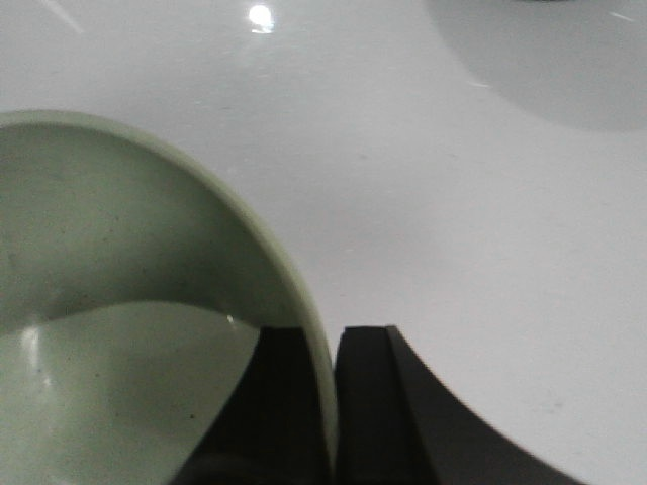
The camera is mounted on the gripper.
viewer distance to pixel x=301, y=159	25.6cm.
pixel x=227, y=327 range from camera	16.1cm.
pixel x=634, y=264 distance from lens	24.7cm.
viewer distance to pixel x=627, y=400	23.9cm.
